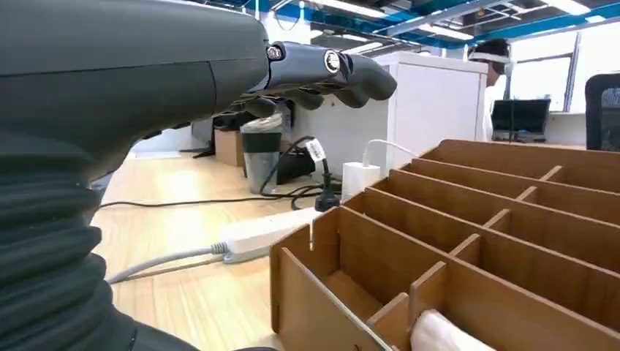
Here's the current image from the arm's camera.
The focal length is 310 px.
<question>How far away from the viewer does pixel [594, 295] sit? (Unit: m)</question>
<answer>0.113</answer>
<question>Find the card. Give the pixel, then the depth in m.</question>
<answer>no card in view</answer>
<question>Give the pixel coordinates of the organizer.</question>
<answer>[475, 240]</answer>
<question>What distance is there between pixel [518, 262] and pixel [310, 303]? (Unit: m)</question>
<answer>0.100</answer>
